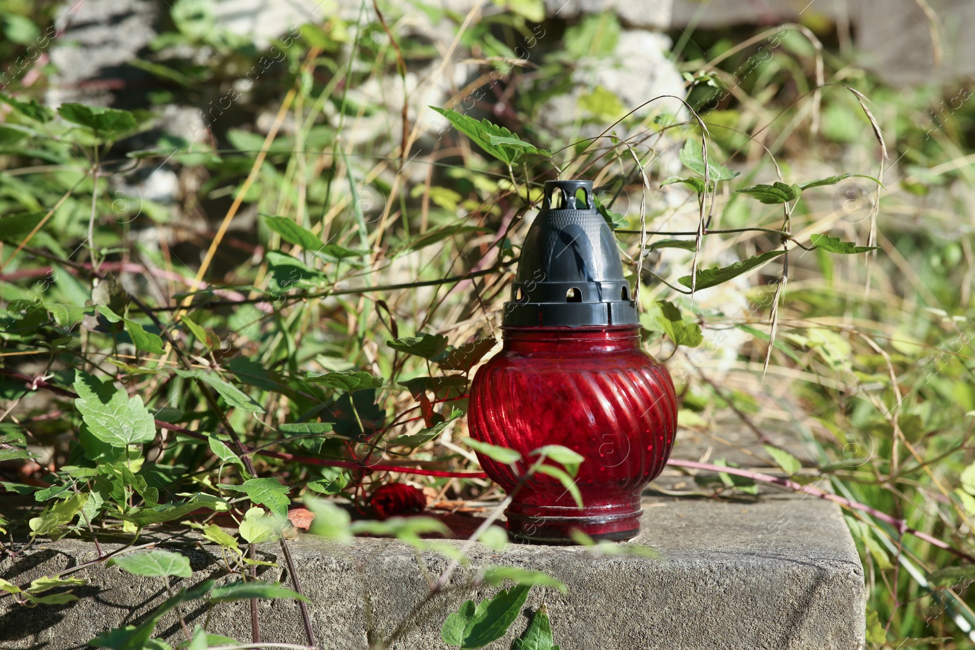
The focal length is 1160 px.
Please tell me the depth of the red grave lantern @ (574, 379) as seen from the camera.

about 67.3 centimetres

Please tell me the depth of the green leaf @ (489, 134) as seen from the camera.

about 67.5 centimetres

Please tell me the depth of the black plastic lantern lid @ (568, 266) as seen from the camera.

about 67.2 centimetres

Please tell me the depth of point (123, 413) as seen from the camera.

about 70.8 centimetres

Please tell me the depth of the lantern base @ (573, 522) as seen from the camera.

about 68.5 centimetres

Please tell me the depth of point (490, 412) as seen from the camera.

about 69.1 centimetres

